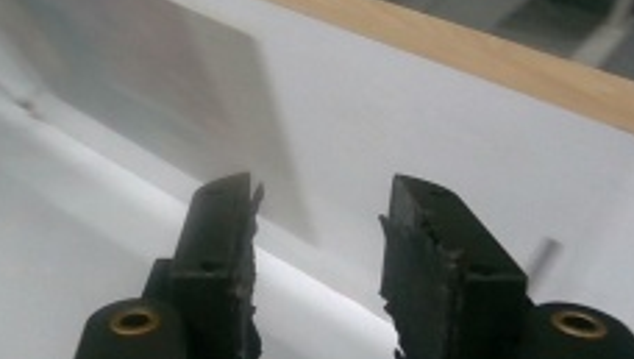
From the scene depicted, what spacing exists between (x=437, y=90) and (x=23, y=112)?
0.912 feet

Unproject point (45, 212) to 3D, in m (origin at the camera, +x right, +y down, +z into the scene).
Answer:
(-0.151, 0.018, 0.323)

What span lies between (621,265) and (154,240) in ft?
0.774

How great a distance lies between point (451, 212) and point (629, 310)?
0.802 feet

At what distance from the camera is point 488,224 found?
0.330 metres

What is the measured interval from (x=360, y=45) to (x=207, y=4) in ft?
0.450

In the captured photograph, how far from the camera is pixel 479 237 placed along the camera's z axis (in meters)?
0.084

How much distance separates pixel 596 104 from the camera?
0.441m

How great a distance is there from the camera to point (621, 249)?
1.051ft

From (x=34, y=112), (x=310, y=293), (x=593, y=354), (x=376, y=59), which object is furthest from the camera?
(x=376, y=59)

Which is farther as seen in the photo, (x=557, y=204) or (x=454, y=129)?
(x=454, y=129)

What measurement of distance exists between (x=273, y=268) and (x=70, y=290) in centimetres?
10.1

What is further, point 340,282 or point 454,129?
point 454,129

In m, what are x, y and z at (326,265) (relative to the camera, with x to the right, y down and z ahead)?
(0.004, 0.043, 0.304)

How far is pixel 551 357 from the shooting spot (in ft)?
0.217

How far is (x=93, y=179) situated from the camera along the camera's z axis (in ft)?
1.126

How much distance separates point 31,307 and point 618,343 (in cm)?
27.3

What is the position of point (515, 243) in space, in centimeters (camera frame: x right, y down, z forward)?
(10.1, 3.3, 32.1)

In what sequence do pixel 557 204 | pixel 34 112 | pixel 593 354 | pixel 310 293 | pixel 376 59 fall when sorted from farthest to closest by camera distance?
pixel 376 59
pixel 34 112
pixel 557 204
pixel 310 293
pixel 593 354

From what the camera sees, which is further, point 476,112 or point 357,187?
point 476,112

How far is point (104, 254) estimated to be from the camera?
304 millimetres

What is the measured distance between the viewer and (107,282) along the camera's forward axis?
0.290 meters

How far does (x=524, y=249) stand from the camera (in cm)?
31.8
